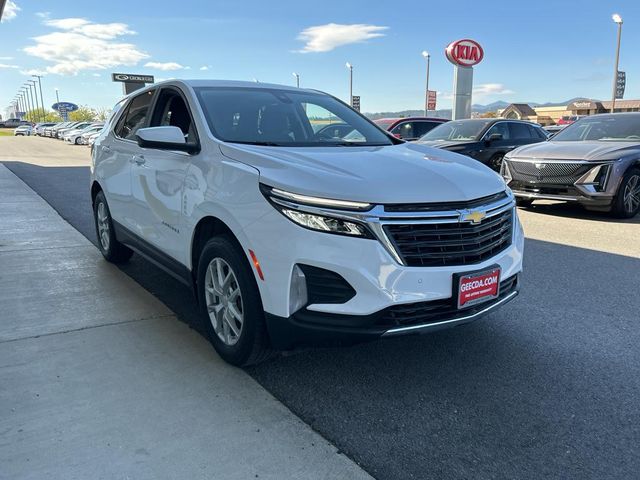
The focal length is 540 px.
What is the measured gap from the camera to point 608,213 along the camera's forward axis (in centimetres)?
848

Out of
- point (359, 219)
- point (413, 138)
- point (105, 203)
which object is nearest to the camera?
point (359, 219)

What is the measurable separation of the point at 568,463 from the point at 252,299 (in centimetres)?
174

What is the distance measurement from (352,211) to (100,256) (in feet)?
13.9

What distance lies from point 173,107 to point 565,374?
11.3 feet

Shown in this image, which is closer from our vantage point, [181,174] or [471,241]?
[471,241]

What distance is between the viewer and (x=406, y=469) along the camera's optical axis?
240 centimetres

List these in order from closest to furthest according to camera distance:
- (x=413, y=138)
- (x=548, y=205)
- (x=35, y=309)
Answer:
(x=35, y=309) → (x=548, y=205) → (x=413, y=138)

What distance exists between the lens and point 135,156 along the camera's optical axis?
457cm

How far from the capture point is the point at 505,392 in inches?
120

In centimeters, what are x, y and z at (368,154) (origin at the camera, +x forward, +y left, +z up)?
(346, -31, 55)

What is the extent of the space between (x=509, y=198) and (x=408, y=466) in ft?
5.99

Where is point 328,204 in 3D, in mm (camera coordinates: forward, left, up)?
(2711, -43, 180)

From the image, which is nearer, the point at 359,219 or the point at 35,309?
the point at 359,219

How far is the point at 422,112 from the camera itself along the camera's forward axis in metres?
40.7

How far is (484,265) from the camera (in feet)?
9.85

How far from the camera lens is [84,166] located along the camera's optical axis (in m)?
18.5

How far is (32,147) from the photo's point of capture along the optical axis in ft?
112

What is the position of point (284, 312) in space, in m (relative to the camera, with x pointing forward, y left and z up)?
(2.80, 0.19, -0.38)

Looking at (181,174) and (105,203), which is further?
(105,203)

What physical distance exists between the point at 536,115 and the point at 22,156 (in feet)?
207

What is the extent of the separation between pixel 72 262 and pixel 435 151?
158 inches

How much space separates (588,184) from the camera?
26.0ft
